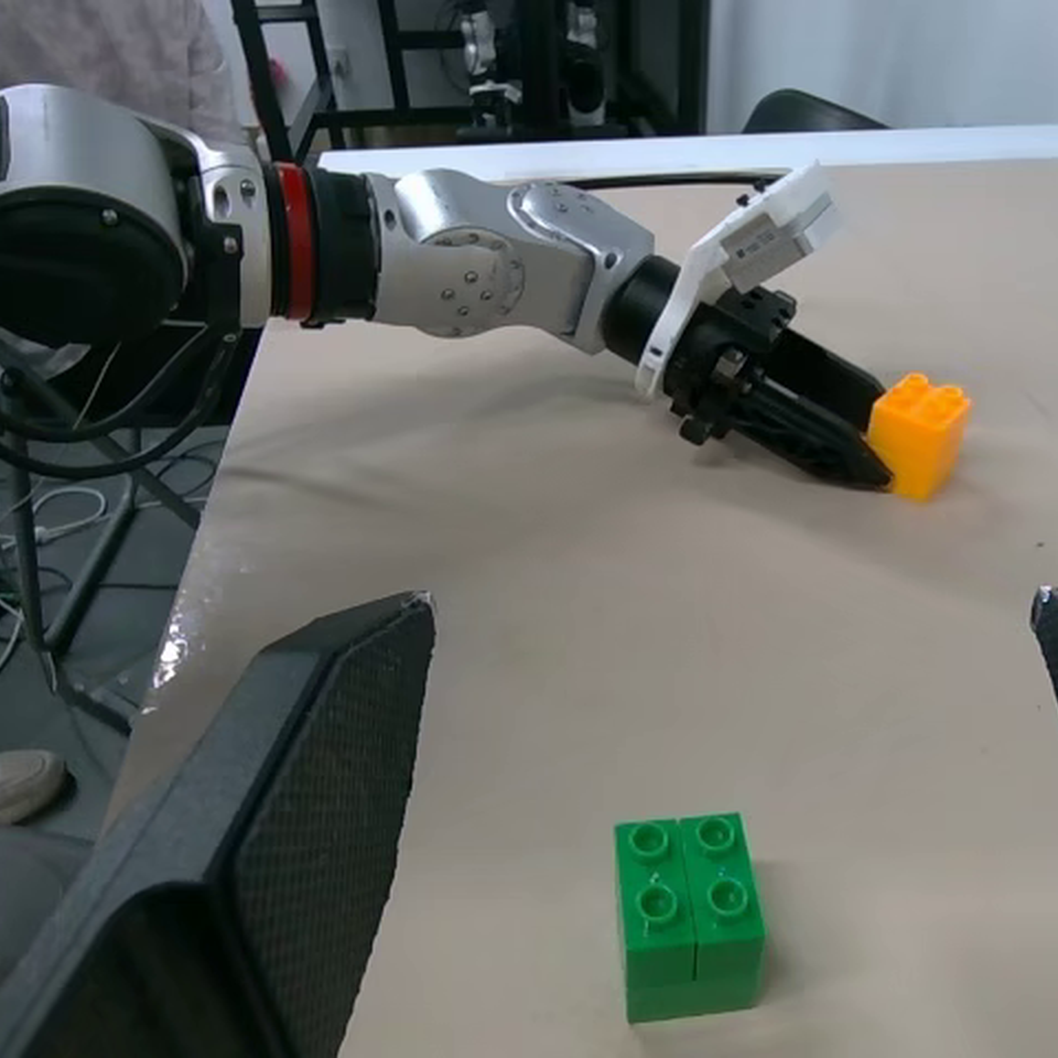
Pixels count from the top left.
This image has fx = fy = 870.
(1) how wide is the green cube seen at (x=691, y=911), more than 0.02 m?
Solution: Yes.
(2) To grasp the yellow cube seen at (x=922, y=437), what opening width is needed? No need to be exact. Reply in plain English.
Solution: The estimated width of the yellow cube seen at (x=922, y=437) is 0.04 m.
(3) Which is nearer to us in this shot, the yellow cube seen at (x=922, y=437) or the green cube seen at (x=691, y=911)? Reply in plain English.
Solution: Comparing the yellow cube seen at (x=922, y=437) and the green cube seen at (x=691, y=911), the smaller distance from the camera belongs to the green cube.
